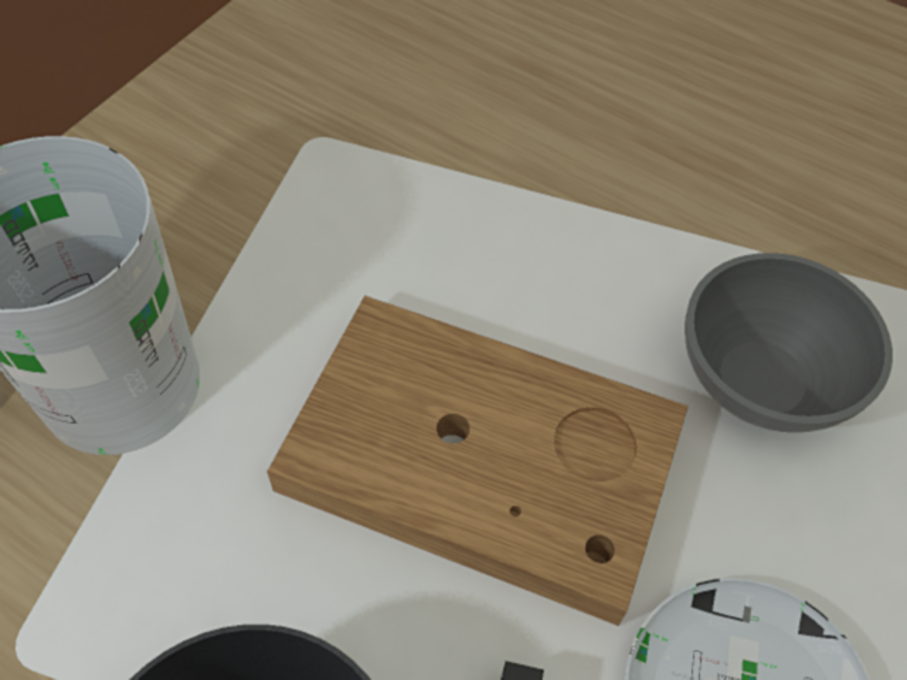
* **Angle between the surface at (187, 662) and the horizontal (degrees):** 87°
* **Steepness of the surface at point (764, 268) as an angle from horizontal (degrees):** 79°
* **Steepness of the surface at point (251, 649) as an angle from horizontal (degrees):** 86°
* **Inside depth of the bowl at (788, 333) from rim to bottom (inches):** 2 inches
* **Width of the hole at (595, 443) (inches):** 2 inches
